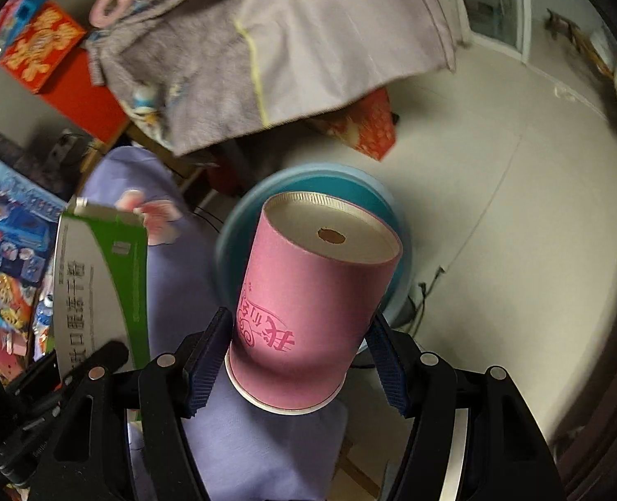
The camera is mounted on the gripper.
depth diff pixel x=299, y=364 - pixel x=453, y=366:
-423 millimeters
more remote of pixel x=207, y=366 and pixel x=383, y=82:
pixel x=383, y=82
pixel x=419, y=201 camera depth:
684 millimeters
